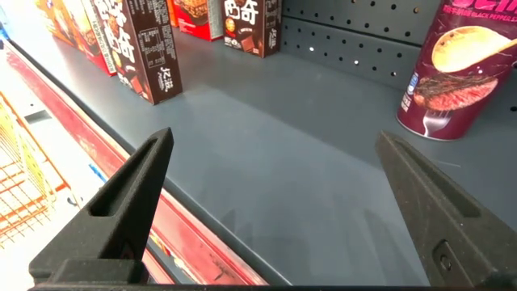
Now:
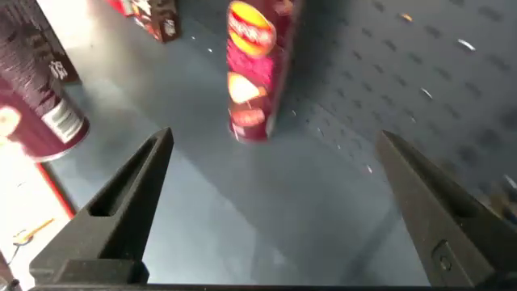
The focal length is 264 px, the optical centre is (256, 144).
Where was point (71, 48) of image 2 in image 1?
hidden
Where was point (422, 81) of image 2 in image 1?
out of view
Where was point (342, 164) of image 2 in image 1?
out of view
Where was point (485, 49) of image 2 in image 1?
out of view
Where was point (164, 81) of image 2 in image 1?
[282, 89]
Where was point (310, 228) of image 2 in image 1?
out of view
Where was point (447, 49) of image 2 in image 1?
out of view
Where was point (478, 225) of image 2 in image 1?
on the gripper
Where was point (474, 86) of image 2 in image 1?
out of view
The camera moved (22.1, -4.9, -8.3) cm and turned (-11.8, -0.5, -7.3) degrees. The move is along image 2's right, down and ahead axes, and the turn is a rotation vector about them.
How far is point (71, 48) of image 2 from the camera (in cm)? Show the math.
Same point in image 1: hidden, so can't triangulate
Estimated depth ≈ 48.2 cm
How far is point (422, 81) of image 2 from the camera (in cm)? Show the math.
Same point in image 1: out of view, so can't triangulate
Estimated depth ≈ 26.5 cm
